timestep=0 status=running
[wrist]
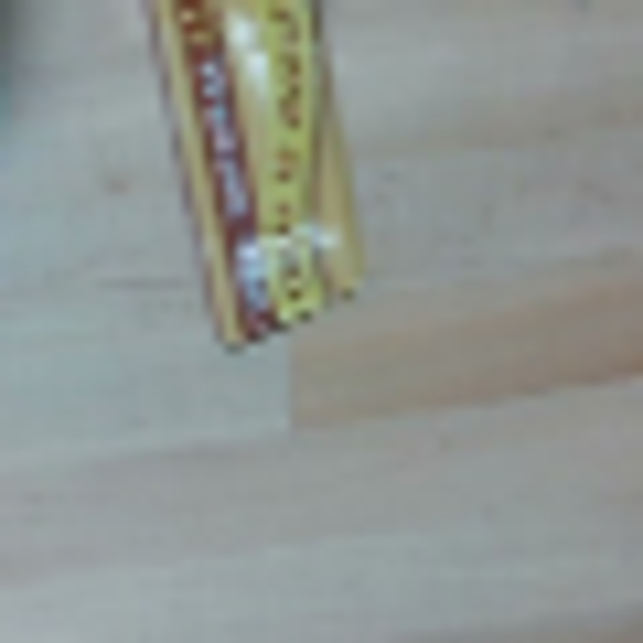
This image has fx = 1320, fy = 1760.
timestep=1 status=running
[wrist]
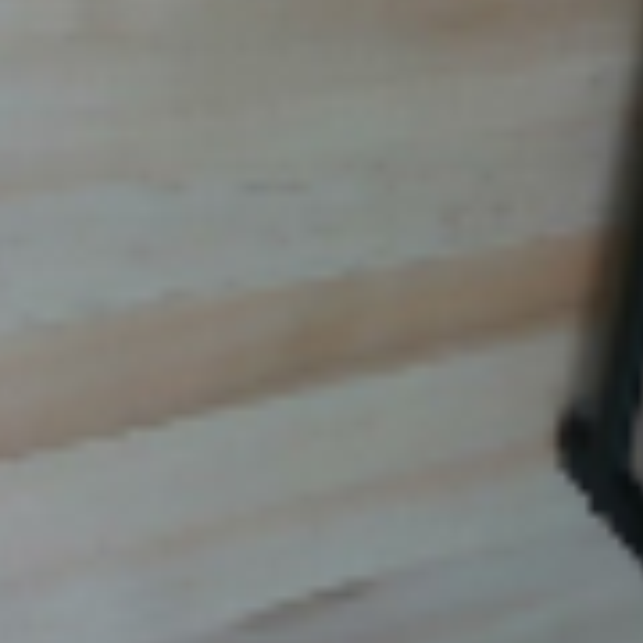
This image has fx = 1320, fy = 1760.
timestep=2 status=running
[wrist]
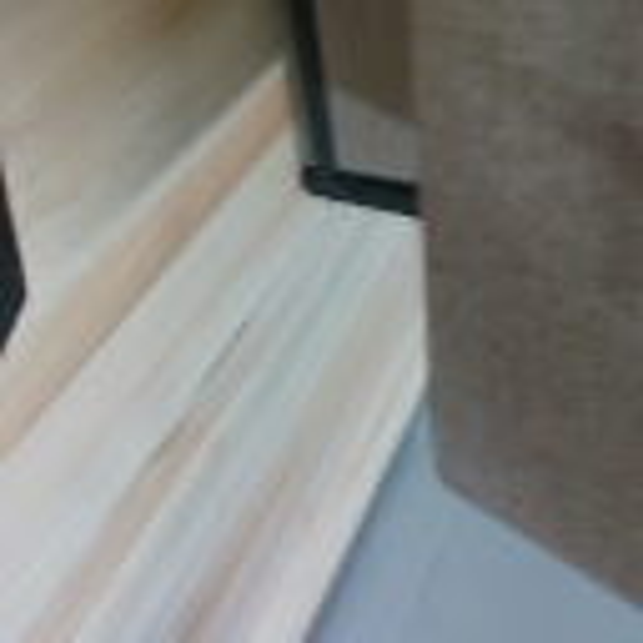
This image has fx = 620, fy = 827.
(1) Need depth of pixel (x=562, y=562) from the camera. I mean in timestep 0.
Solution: 0.465 metres
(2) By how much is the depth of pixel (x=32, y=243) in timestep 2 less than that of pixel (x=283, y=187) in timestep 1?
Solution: 0.130 metres
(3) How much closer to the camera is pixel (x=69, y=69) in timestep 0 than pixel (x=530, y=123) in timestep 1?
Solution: 0.123 metres
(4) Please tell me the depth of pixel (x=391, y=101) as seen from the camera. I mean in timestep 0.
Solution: 0.408 metres
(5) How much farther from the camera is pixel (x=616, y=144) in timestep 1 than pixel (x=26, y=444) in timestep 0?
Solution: 0.119 metres
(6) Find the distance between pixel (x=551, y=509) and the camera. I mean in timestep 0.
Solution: 0.458 metres
